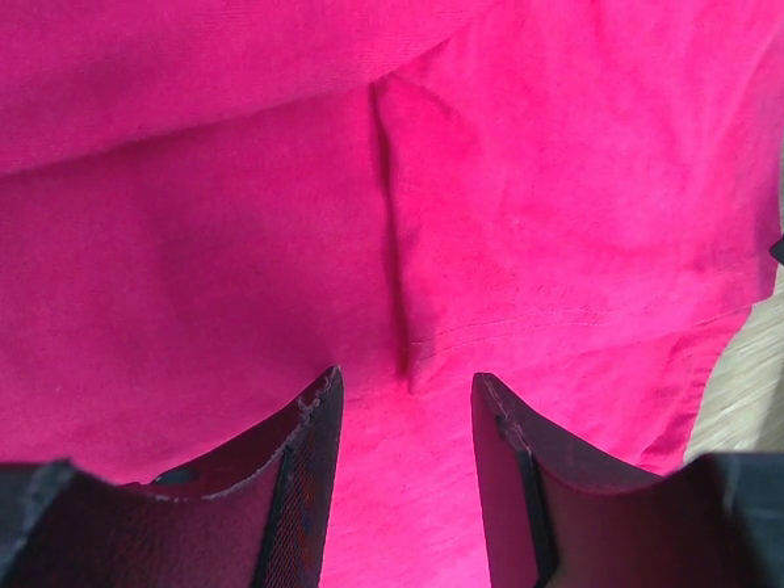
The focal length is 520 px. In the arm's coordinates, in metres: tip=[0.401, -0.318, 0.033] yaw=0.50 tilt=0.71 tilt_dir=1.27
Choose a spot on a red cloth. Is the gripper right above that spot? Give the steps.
Red cloth: at (415, 193)
Where the gripper would land: (386, 360)
Gap right in the image ≈ 0.009 m
Gap up in the image ≈ 0.051 m
Image right, in the arm's axes = (cos(yaw), sin(yaw)) = (cos(0.50), sin(0.50)) = (0.878, 0.479)
Image up, in the arm's axes = (-sin(yaw), cos(yaw)) = (-0.479, 0.878)
Move = gap right · image right + gap up · image up = 0.009 · (0.878, 0.479) + 0.051 · (-0.479, 0.878) = (-0.017, 0.049) m
Target = tip + move = (0.401, -0.318) + (-0.017, 0.049) = (0.384, -0.269) m
Length of the move = √((-0.017)² + 0.049²) = 0.052 m
Lined up (within 0.02 m)? 0.052 ≥ 0.02, so no
